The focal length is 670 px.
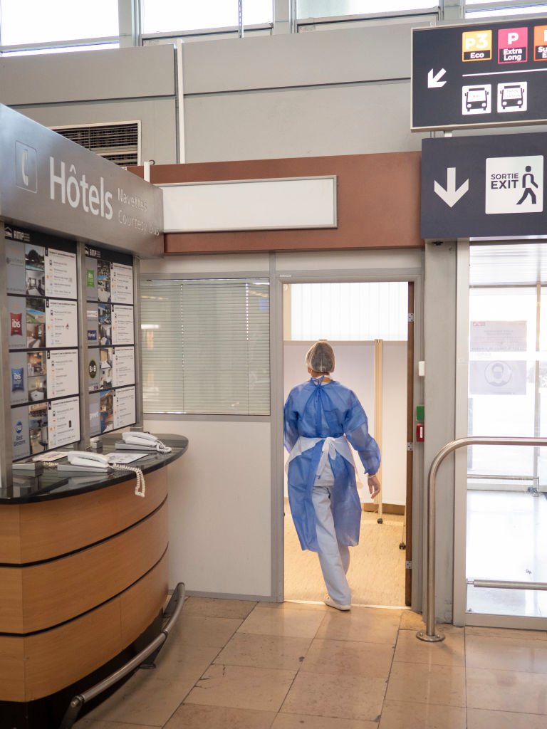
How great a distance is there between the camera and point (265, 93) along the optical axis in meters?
4.48

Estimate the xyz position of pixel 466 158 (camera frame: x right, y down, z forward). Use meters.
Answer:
(1.00, -1.07, 3.50)

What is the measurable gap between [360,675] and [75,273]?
2.34 meters

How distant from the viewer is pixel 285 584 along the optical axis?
4.50m

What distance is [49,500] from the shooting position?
2.52 m

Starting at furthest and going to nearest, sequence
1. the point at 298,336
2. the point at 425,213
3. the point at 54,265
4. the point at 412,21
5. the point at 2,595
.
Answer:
the point at 298,336
the point at 412,21
the point at 425,213
the point at 54,265
the point at 2,595

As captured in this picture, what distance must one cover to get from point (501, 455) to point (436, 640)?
1.05 meters

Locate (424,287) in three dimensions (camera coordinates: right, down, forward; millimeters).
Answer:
(865, -444, 3861)

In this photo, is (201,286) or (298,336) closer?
(201,286)

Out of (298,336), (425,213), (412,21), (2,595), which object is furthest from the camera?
(298,336)

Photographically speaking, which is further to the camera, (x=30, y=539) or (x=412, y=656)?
(x=412, y=656)

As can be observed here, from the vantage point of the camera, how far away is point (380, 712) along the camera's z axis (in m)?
2.85

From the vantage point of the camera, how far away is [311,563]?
489 cm

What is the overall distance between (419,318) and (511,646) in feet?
5.97

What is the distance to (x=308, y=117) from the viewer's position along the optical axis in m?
4.45

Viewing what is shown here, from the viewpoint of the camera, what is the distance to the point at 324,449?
4188 mm

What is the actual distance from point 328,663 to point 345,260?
7.21ft

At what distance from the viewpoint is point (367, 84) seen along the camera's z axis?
438cm

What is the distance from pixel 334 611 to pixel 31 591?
6.69 feet

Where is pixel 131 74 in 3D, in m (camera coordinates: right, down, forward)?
(-0.98, -2.01, 4.65)

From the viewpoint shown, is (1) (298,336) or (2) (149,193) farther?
(1) (298,336)

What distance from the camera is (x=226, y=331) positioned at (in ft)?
13.7

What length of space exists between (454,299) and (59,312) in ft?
6.87
